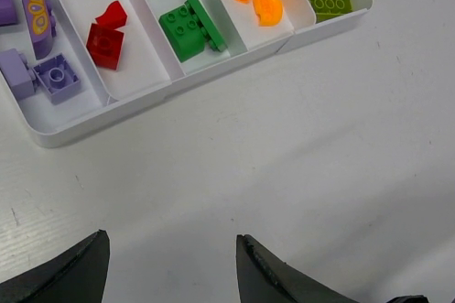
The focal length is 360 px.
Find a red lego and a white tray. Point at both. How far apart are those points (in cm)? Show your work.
Red lego: at (104, 41), depth ≈ 34.4 cm
White tray: at (151, 73), depth ≈ 37.5 cm
Offset across the image ≈ 4.7 cm
Depth offset = 37.5 - 34.4 = 3.1 cm
Total distance = √(offset across the image² + depth offset²) = √(4.7² + 3.1²) = 5.6 cm
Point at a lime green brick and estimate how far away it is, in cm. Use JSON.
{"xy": [330, 5], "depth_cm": 44.5}
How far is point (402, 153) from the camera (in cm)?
47.1
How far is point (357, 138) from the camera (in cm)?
45.1
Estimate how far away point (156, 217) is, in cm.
35.9
